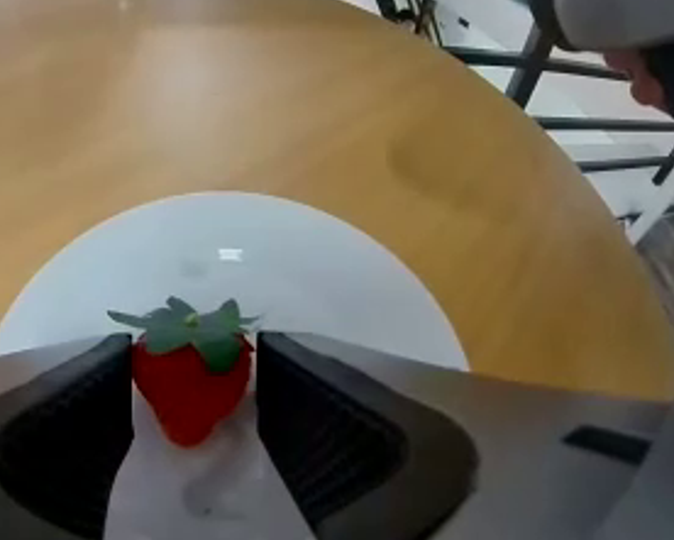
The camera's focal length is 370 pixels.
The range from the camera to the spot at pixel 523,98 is 84 cm.
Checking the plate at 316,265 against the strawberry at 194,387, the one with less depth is the strawberry.
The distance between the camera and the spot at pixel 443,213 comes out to 18 cm.
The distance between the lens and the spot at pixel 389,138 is 21 cm.
